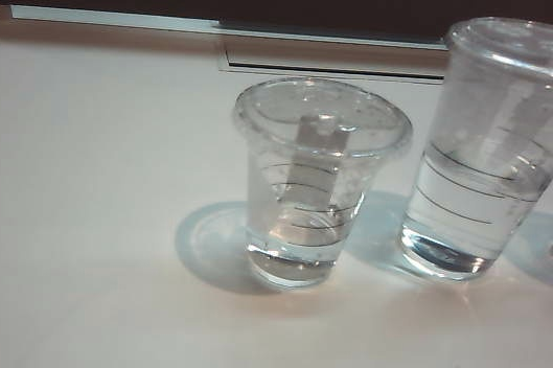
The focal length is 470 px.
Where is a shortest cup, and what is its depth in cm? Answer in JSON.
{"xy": [313, 182], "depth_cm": 24.5}
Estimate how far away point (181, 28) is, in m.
0.704
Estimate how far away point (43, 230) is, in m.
0.323
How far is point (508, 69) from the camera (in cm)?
23.2
